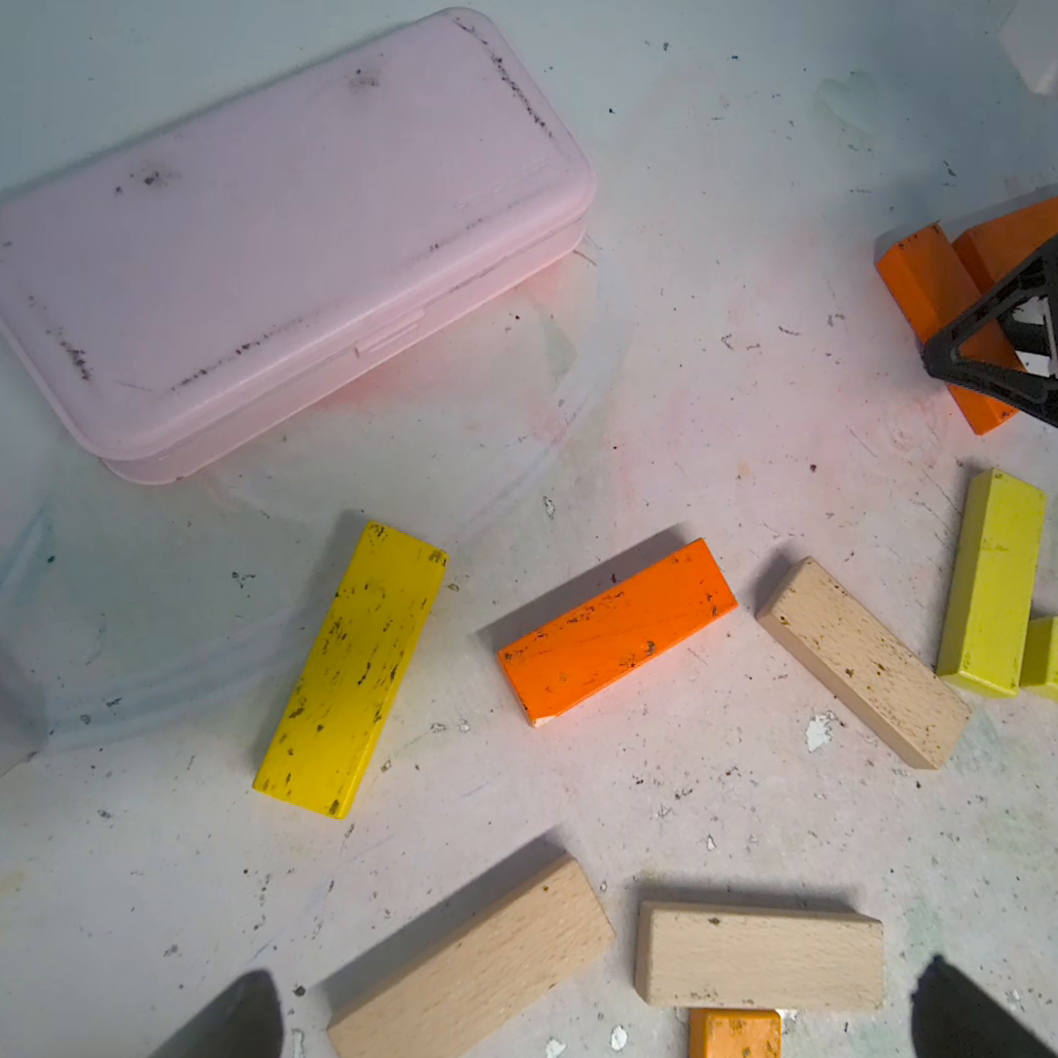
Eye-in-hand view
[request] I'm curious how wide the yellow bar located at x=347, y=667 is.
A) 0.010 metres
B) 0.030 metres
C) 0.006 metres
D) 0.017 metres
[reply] B
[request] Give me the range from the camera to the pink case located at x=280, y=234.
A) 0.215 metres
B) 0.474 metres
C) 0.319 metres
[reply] A
